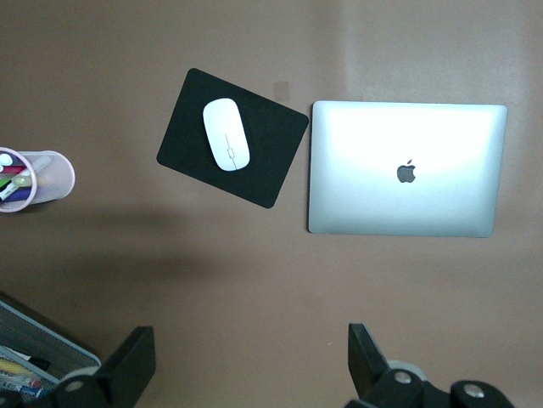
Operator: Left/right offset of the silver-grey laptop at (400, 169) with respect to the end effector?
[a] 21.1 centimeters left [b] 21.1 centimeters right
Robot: [b] 21.1 centimeters right
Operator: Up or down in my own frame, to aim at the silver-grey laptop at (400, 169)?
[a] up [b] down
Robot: [a] up
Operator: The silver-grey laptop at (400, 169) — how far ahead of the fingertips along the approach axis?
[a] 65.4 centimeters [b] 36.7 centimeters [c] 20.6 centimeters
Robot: [b] 36.7 centimeters
